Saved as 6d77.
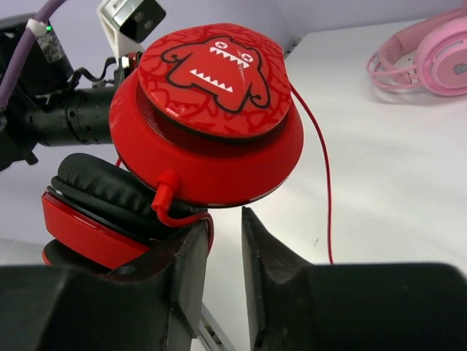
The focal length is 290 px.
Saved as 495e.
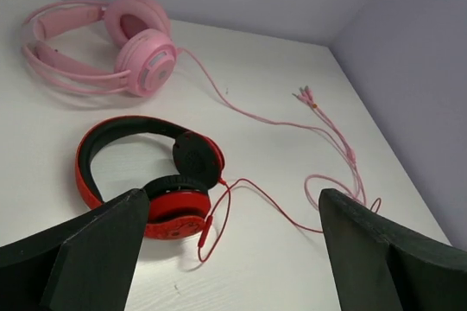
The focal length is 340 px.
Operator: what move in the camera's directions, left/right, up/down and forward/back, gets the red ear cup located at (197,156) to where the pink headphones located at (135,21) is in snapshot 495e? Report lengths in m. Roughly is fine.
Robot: left: 0.10 meters, up: 0.21 meters, forward: 0.06 meters
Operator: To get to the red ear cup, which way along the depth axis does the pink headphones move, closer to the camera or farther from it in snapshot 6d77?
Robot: closer
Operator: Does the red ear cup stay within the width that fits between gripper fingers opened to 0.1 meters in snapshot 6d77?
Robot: yep
